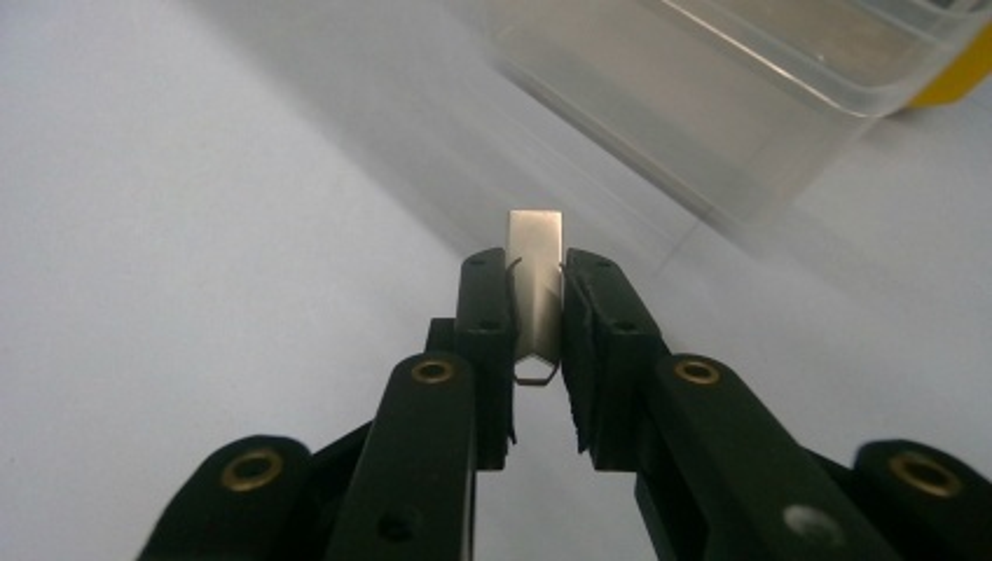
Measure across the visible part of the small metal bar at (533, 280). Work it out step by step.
Real size ~ 4.1 cm
Edge pixels: (533, 211), (533, 384)
Size in pixels = 384 - 211 = 173 px
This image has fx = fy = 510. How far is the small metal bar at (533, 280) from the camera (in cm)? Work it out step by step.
Depth = focal length * real size / size in pixels = 510 * 4.1 / 173 = 12.1 cm
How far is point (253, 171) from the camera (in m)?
0.193
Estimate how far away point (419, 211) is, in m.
0.184
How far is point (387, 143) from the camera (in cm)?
19.5
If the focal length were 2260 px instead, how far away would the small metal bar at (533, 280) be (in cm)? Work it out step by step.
Depth = focal length * real size / size in pixels = 2260 * 4.1 / 173 = 53.6 cm
